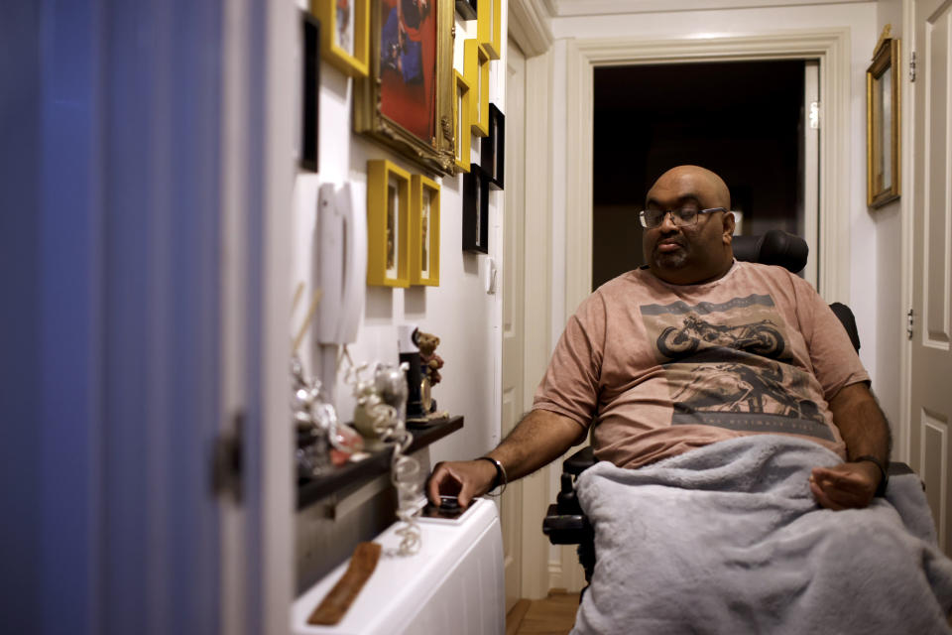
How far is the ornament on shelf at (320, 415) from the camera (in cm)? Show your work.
Endpoints: (294, 357), (338, 466)
True span ≈ 12.8 cm
Span in pixels = √((338 - 294)² + (466 - 357)²) = 118 px
Focal length ≈ 800 px
Distance = focal length × true span / span in pixels = 800 × 12.8 / 118 = 86.8 cm
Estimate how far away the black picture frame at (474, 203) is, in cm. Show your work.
Endpoints: (474, 163), (474, 253)
True span ≈ 20.6 cm
Span in pixels = 253 - 163 = 90 px
Distance = focal length × true span / span in pixels = 800 × 20.6 / 90 = 183.1 cm
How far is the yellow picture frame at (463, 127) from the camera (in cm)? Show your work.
Endpoints: (463, 76), (463, 172)
True span ≈ 20.6 cm
Span in pixels = 172 - 76 = 96 px
Distance = focal length × true span / span in pixels = 800 × 20.6 / 96 = 171.7 cm
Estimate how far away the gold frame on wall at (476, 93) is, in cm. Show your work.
Endpoints: (476, 38), (475, 135)
True span ≈ 22.1 cm
Span in pixels = √((476 - 475)² + (135 - 38)²) = 97 px
Distance = focal length × true span / span in pixels = 800 × 22.1 / 97 = 182.3 cm
